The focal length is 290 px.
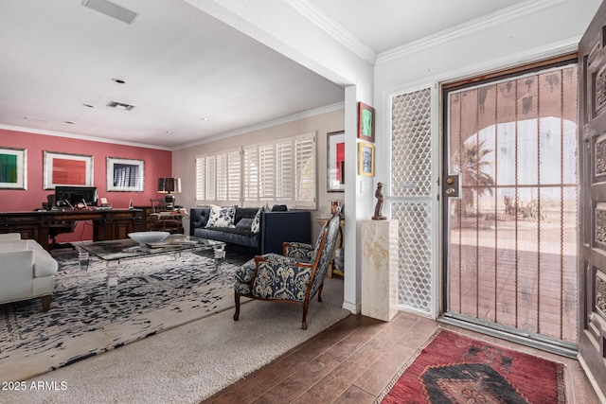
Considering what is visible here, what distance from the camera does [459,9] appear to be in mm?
2285

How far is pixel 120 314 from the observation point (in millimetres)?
2666

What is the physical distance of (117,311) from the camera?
2.73 m

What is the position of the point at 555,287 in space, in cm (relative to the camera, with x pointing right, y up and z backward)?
(201, -68, -235)

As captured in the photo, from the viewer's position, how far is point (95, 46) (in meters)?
2.86

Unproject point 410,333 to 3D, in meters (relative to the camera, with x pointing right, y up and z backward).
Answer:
(0.88, -1.07, -2.40)

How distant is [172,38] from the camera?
8.86ft

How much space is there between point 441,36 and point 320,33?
3.58ft

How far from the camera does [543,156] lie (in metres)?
2.36

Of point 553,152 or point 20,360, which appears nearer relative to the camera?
point 20,360

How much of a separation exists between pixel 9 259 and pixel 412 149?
368cm

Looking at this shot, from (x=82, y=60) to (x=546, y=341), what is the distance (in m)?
4.98

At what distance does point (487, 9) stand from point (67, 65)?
4.15 m

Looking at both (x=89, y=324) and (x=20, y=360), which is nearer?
(x=20, y=360)

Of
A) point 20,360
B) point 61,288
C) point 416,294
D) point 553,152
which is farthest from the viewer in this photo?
point 61,288

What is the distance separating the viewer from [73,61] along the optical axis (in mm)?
3152

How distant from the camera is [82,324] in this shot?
97.0 inches

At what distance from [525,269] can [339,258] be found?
69.2 inches

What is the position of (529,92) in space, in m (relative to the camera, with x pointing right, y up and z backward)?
(1.86, 0.90, -2.41)

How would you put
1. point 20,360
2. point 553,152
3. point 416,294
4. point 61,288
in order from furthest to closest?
point 61,288 > point 416,294 > point 553,152 > point 20,360

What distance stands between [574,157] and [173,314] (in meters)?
3.53

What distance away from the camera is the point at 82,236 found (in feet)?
22.3

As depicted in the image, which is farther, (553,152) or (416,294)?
(416,294)
